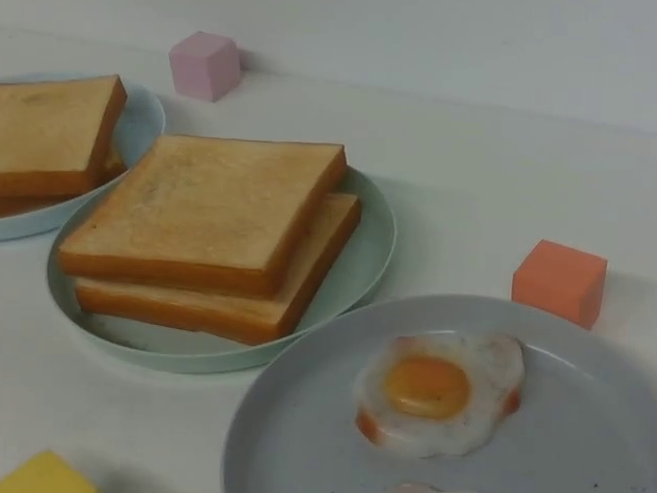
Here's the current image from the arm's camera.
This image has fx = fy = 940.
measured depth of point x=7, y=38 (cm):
80.2
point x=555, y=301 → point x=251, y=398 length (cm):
14.9
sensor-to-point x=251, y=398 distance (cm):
42.1
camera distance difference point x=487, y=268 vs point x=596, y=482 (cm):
12.4
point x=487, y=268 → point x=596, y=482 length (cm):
15.3
